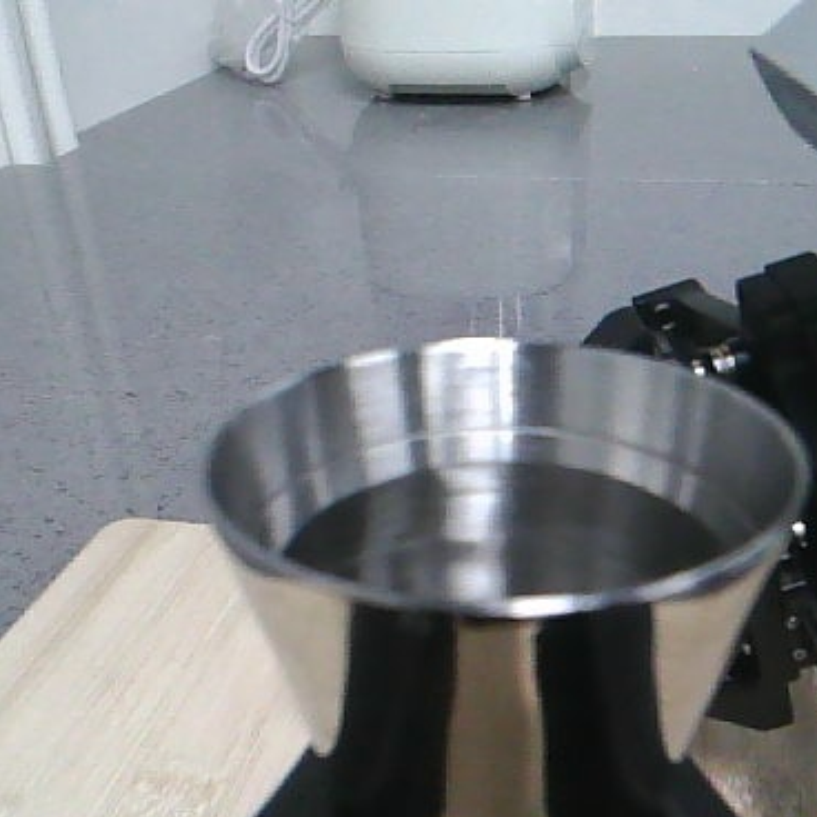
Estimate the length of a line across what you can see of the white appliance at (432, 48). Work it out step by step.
True size ≈ 20.0 cm
Endpoints: (343, 48), (580, 48)
Size in the image = 580 - 343 = 237 px
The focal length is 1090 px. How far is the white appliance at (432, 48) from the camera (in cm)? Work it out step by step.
Distance = focal length * true size / size in the image = 1090 * 20.0 / 237 = 92.0 cm
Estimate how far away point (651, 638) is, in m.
0.07
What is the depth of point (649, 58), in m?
1.07
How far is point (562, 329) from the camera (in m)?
0.50
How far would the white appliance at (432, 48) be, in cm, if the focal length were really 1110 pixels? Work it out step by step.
Distance = focal length * true size / size in the image = 1110 * 20.0 / 237 = 93.7 cm
